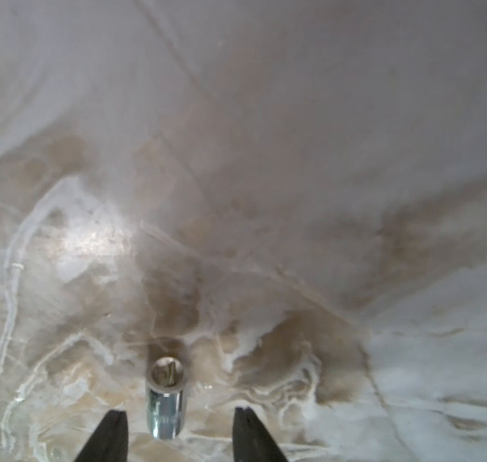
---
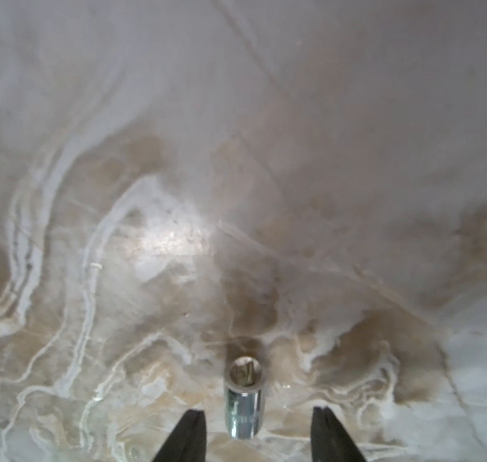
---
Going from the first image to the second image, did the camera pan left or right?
left
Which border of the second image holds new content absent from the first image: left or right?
left
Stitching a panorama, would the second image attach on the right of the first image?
no
